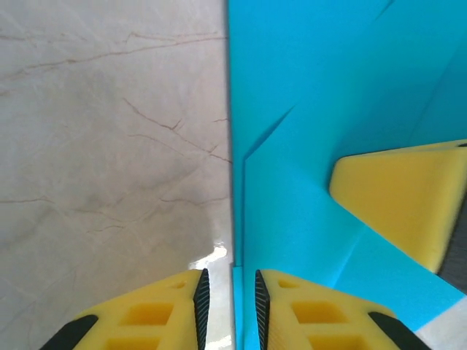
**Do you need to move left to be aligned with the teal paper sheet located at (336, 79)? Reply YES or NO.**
NO

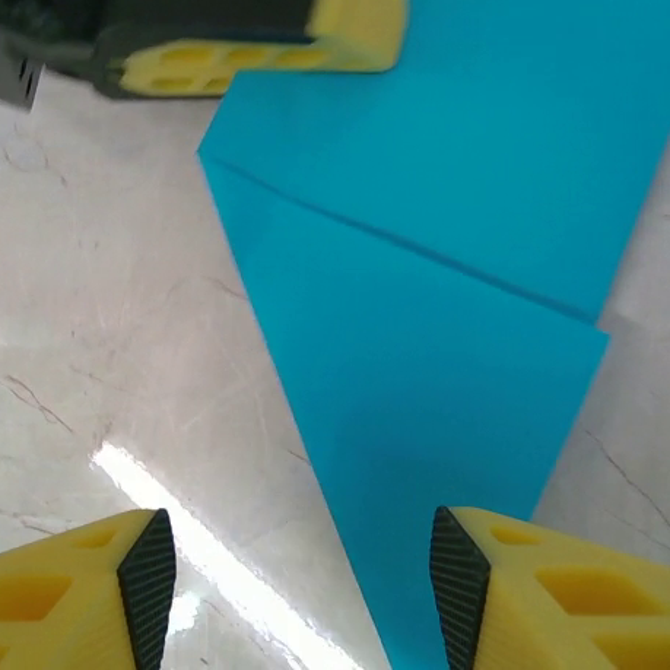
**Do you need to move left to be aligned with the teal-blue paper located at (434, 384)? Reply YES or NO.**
NO

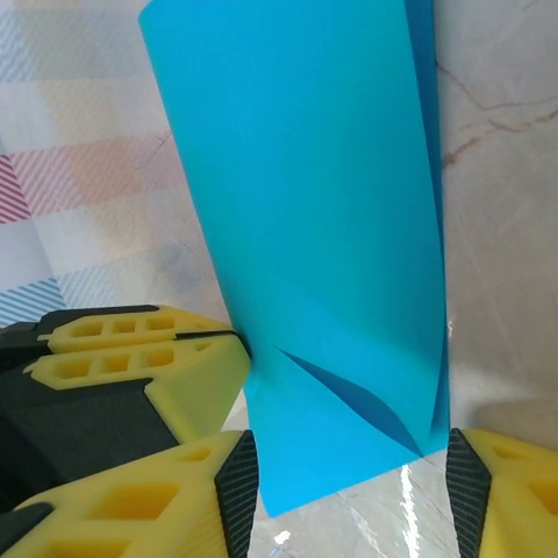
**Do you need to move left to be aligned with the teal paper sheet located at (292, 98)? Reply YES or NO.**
YES

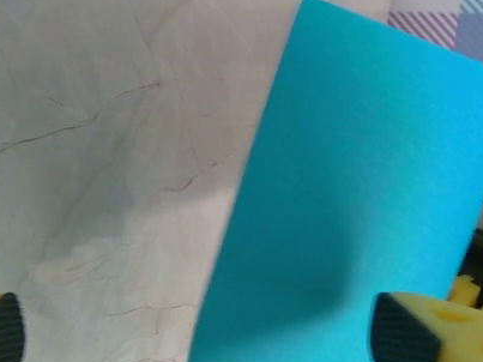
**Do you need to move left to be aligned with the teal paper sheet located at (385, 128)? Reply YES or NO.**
NO

